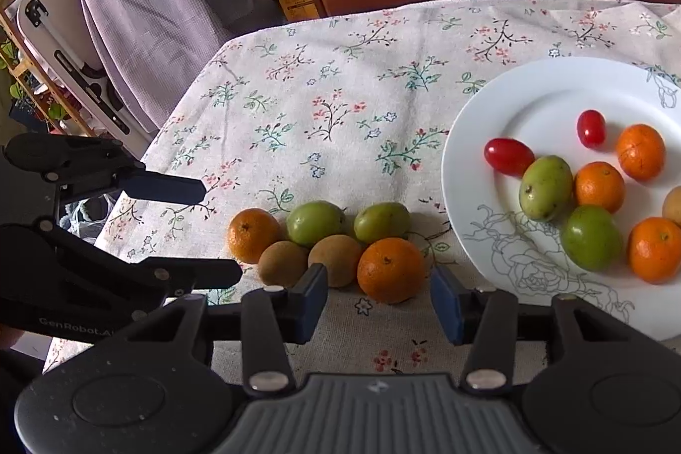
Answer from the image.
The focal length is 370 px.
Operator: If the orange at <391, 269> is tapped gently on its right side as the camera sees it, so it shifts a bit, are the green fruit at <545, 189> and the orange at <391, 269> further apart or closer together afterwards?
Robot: further apart
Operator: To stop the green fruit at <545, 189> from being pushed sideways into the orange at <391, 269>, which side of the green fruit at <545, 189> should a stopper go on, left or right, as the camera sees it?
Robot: left
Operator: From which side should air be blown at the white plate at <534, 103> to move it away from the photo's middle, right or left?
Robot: left
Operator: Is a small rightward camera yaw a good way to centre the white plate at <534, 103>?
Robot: yes
